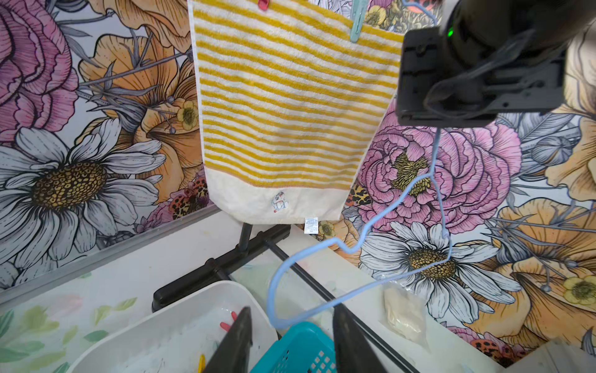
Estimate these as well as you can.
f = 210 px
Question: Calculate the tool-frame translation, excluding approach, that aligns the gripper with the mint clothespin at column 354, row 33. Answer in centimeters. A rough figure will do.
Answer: The gripper should go 7 centimeters right and 14 centimeters up.

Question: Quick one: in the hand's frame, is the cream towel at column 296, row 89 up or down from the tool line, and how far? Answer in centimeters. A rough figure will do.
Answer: The gripper's vertical error to the cream towel at column 296, row 89, expressed in its own frame, is 8 centimeters up.

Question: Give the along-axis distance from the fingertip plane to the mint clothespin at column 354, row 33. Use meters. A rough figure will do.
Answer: About 0.24 meters.

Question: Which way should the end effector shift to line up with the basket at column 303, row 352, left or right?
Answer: My answer: right.

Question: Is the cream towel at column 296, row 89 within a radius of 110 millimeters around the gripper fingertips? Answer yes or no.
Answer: no

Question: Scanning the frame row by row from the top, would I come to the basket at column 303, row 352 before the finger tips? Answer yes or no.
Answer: No.

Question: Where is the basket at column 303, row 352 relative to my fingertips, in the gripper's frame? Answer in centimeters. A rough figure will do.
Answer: In the tool frame, the offset from the fingertips to the basket at column 303, row 352 is 1 centimeter right, 26 centimeters down and 12 centimeters forward.

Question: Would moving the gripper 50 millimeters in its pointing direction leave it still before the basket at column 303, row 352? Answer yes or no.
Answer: yes

